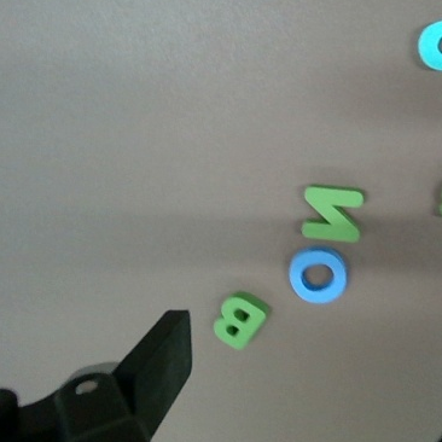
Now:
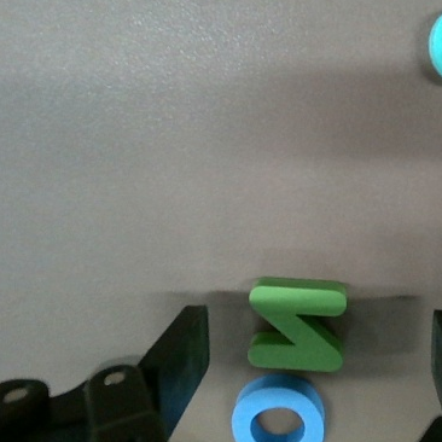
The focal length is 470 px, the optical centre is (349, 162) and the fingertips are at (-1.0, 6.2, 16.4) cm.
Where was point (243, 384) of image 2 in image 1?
[296, 249]
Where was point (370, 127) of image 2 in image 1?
[380, 93]
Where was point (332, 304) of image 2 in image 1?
[354, 200]
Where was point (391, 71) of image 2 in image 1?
[395, 60]
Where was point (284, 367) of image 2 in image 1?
[323, 238]
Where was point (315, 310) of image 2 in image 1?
[343, 203]
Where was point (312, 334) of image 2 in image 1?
[341, 217]
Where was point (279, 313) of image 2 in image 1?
[321, 204]
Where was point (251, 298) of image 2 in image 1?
[305, 194]
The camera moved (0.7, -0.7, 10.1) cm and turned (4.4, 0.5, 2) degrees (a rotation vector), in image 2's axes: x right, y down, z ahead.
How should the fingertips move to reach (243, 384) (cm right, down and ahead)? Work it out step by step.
Match in image 1: (296, 249)
Lens distortion: small
With the camera's turn undone = (296, 249) rotated by (-4.4, -0.5, -2) degrees = (295, 289)
Parallax in y = 289 - 384 = -95 px
Pixels from centre = 289 - 162 = 127 px
Depth = (focal length · move down - pixels from centre · move ahead) / parallax = (470 · (-0.7) - 127 · 10.1) / (-95) = (-329 - 1282.7) / (-95) = -1611.7 / (-95) = 17.0 cm
Right of the camera = (x - centre x) · depth / focal length = (243 - 349) · 17.0 / 470 = -3.8 cm
Down from the camera = (y - centre y) · depth / focal length = (384 - 162) · 17.0 / 470 = 8.0 cm
From the fingertips = (right, down, depth) - fingertips = (-3.8, 8.0, 17.0) - (-1.0, 6.2, 16.4) = (-2.8, 1.8, 0.6) cm
Between the fingers? no
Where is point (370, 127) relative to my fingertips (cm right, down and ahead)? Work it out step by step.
Match in image 1: (380, 93)
Lens distortion: small
With the camera's turn undone = (380, 93) rotated by (-4.4, -0.5, -2) degrees = (374, 129)
Parallax in x = 374 - 370 = 4 px, too small to triangulate
Depth by eye ≈ 15.0 cm
Right of the camera = (x - centre x) · depth / focal length = (370 - 349) · 15.0 / 470 = 0.7 cm
Down from the camera = (y - centre y) · depth / focal length = (127 - 162) · 15.0 / 470 = -1.1 cm
From the fingertips = (right, down, depth) - fingertips = (0.7, -1.1, 15.0) - (-1.0, 6.2, 16.4) = (1.7, -7.3, -1.4) cm
Between the fingers? no
